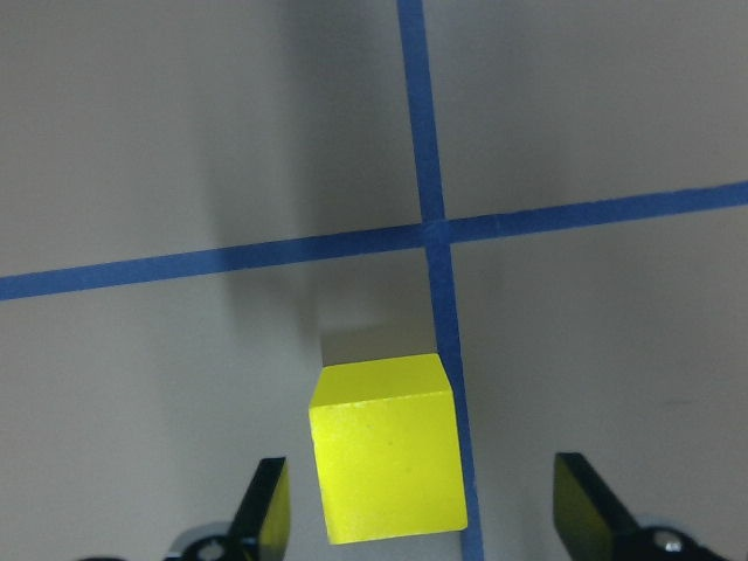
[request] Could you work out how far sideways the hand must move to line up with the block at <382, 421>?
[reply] Left 1.1 cm
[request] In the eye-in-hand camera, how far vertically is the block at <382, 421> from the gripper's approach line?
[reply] Up 0.8 cm
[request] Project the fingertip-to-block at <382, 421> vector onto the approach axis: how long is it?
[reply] Approx. 2.4 cm
